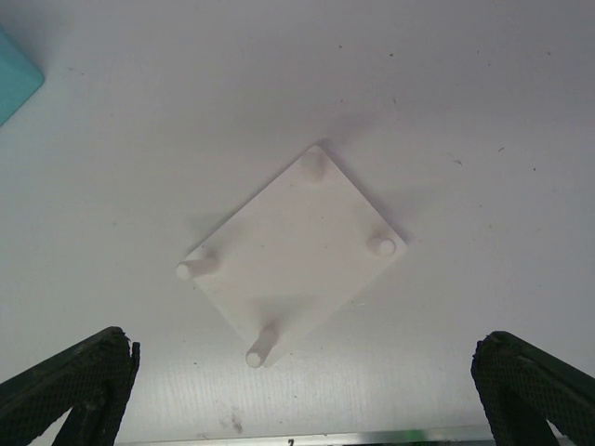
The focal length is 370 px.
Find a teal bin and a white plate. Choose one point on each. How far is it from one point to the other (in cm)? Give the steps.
Teal bin: pixel (14, 79), depth ≈ 33.3 cm
White plate: pixel (293, 255), depth ≈ 31.2 cm
Offset across the image ≈ 30.4 cm
Depth offset = 33.3 − 31.2 = 2.1 cm
Straight-line distance = √(offset across the image² + depth offset²) = √(30.4² + 2.1²) = 30.5 cm
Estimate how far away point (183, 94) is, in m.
0.338
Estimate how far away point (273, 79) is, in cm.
33.2
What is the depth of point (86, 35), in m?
0.351
